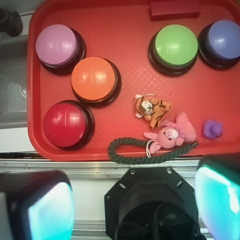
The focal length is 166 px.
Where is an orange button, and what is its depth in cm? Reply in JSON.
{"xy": [94, 78], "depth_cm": 25.7}
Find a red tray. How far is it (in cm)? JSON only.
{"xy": [239, 100], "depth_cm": 29.4}
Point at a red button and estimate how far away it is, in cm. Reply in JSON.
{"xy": [66, 124], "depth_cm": 25.6}
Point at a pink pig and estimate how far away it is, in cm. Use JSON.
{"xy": [170, 132], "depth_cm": 26.1}
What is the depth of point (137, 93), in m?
0.29
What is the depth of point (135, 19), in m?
0.30
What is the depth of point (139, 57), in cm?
29.5
